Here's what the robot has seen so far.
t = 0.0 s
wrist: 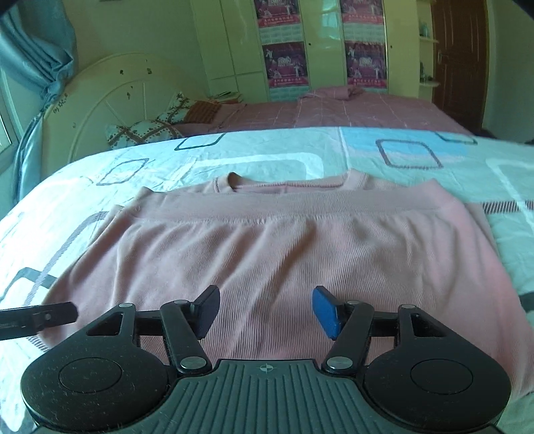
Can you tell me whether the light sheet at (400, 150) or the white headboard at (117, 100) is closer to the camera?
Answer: The light sheet.
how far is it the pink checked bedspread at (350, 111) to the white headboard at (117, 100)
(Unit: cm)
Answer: Around 134.1 cm, point to point.
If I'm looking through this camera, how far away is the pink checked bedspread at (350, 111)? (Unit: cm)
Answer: Roughly 125.0 cm.
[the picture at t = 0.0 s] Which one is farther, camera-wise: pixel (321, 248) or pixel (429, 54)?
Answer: The farther one is pixel (429, 54).
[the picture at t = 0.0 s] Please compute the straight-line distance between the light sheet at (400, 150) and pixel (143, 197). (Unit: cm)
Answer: About 42.4 cm, straight-line.
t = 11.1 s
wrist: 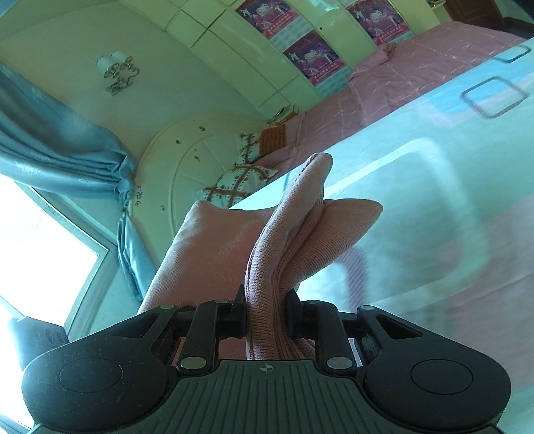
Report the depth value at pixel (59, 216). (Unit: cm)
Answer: 88.0 cm, roughly.
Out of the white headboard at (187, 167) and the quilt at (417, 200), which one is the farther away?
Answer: Probably the white headboard.
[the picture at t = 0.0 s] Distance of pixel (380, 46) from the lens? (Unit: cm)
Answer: 162.2 cm, roughly.
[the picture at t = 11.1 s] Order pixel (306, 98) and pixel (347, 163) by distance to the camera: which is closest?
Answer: Pixel (347, 163) is closer to the camera.
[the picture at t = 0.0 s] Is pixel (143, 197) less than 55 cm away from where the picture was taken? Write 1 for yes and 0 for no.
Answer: 1
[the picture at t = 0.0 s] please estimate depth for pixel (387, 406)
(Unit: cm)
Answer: About 3.9 cm.
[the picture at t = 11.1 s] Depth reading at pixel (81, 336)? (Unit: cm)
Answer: Pixel (81, 336) sits about 78.4 cm away.
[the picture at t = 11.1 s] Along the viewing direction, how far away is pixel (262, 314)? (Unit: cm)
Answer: 9.6 cm, roughly.
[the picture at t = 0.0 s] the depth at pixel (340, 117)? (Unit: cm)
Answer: 115.7 cm.
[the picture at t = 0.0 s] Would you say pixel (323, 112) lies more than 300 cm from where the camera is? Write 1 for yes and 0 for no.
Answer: 0
